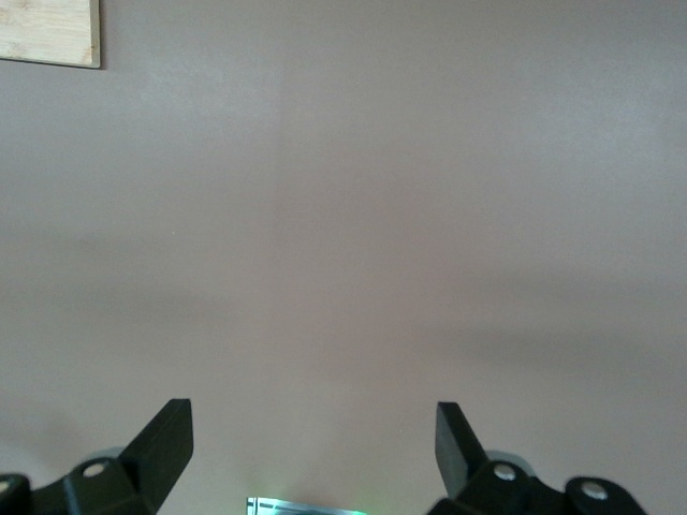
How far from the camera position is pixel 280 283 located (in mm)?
574

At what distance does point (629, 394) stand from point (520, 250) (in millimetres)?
263

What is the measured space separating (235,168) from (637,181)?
506mm

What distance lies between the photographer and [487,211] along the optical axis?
0.530 metres

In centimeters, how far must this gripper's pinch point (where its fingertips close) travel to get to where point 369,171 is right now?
40.7

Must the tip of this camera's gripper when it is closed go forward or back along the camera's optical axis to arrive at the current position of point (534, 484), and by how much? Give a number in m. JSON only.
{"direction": "back", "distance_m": 0.064}

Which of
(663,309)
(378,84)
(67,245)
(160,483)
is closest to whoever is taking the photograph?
(160,483)

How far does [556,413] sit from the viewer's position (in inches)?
23.16

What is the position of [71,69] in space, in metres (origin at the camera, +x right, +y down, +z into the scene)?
(-0.353, -0.244, 0.528)

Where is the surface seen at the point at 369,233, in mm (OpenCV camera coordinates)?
(31, -34, 549)

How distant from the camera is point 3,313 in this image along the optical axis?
0.618 metres

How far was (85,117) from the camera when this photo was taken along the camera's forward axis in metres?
0.541

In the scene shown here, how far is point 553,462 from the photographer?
23.89 inches

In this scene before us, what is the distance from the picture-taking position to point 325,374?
601 mm

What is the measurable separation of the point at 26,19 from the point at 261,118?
30.5 cm

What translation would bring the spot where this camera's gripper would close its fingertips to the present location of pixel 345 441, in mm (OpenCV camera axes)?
(9, 216, 461)

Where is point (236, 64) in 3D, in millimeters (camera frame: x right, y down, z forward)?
(-136, -241, 512)

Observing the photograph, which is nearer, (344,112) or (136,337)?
(344,112)

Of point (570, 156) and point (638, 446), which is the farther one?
point (638, 446)

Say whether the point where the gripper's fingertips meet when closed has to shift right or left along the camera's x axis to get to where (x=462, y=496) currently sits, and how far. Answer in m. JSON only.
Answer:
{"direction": "right", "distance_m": 0.038}

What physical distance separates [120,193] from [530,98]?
1.782 ft

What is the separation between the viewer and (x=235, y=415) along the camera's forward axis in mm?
629

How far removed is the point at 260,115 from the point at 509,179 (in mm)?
324

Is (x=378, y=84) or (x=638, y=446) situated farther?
(x=638, y=446)

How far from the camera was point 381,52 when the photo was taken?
496 mm

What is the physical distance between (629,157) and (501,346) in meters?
0.286

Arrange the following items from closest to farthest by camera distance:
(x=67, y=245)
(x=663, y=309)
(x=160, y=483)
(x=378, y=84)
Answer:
1. (x=160, y=483)
2. (x=378, y=84)
3. (x=663, y=309)
4. (x=67, y=245)
